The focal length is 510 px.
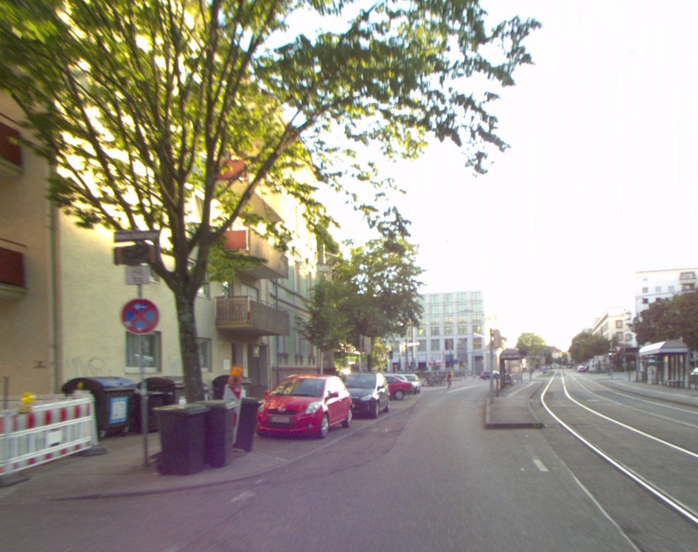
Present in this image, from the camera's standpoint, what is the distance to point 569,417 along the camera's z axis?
15977 mm

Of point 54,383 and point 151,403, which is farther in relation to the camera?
point 151,403

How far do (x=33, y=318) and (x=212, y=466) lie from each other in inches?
269

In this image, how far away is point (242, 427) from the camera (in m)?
9.38

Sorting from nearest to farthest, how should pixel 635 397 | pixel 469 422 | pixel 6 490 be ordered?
pixel 6 490
pixel 469 422
pixel 635 397

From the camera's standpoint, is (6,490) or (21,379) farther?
(21,379)

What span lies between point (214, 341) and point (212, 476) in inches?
489

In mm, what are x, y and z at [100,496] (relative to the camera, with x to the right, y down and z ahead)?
(-3559, 3197, 7286)

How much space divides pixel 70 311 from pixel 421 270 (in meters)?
24.8

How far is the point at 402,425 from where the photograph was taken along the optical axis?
1529cm

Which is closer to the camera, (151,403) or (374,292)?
(151,403)

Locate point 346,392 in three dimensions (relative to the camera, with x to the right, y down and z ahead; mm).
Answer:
(-2, 3340, 14229)

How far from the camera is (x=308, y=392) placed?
46.9 feet

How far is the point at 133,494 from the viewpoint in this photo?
710 cm

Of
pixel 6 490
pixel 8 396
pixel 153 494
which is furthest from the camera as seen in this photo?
pixel 8 396

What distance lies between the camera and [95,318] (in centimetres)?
1352

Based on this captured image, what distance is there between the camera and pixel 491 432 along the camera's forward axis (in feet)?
40.6

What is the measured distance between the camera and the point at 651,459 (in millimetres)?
7880

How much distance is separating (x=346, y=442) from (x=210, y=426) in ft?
15.6

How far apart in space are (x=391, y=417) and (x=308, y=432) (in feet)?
24.0

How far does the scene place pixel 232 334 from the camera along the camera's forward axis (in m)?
21.9

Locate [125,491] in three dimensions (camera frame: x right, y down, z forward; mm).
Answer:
(-3229, 3160, 7341)

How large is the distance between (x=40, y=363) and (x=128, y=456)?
3.58 meters
